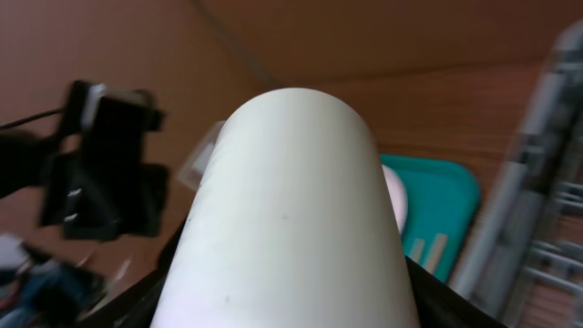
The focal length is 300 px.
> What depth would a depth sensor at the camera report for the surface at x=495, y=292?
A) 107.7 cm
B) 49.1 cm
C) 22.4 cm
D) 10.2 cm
C) 22.4 cm
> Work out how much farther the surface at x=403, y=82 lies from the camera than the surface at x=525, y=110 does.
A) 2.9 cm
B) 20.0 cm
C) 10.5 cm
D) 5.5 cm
B) 20.0 cm
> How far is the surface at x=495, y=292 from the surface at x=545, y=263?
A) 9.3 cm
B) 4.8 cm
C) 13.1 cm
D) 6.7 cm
D) 6.7 cm
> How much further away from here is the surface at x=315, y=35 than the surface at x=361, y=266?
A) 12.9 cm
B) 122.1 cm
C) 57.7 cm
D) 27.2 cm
C) 57.7 cm
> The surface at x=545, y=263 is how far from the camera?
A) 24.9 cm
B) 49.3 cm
A) 24.9 cm
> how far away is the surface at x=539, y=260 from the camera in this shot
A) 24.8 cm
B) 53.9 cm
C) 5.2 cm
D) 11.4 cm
A) 24.8 cm
